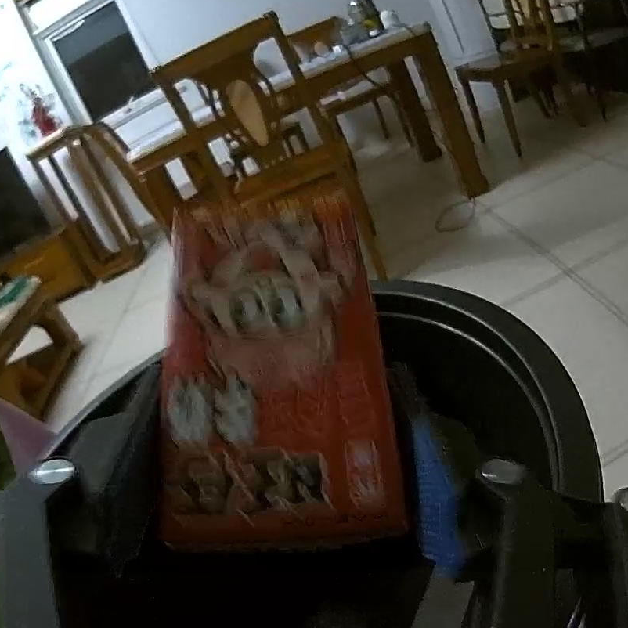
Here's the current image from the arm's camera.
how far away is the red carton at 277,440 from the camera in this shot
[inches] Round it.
4
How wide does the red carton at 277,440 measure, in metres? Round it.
0.05
